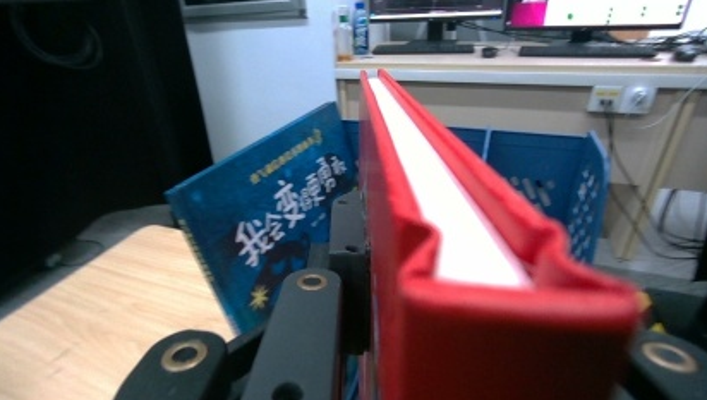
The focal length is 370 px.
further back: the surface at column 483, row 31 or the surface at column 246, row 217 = The surface at column 483, row 31.
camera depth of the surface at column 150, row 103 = 149 cm.
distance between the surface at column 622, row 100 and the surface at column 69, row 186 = 210 cm.
